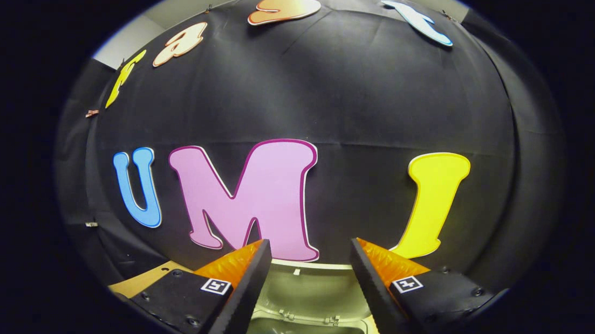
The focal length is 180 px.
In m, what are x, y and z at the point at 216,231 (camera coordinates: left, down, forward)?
(0.196, 0.173, 0.353)

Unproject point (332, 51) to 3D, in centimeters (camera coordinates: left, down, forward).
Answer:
(-6.2, -25.7, 26.2)

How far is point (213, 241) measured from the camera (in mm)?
362

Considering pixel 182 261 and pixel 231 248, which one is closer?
pixel 231 248

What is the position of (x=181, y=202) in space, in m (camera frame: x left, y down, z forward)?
(0.295, 0.099, 0.358)

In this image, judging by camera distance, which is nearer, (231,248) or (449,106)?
(449,106)

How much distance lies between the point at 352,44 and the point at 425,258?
601mm

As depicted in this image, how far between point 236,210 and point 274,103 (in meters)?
0.247

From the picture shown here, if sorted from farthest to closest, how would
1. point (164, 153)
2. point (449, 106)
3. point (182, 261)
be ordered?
point (182, 261)
point (164, 153)
point (449, 106)

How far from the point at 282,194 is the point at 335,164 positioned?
4.40 inches

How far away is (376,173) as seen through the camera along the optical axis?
27.9cm

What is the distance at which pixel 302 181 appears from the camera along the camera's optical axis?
0.980ft

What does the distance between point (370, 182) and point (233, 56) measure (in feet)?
1.374

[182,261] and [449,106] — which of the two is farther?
[182,261]

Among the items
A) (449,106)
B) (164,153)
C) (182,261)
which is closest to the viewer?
(449,106)

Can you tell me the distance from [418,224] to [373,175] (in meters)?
0.169

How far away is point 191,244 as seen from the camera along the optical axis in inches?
15.16

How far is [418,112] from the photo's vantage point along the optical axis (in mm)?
249

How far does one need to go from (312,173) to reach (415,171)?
0.190m

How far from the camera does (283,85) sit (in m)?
0.287

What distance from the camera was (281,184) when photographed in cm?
30.4

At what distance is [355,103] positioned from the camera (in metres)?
0.269

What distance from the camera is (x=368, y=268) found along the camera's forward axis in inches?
3.48
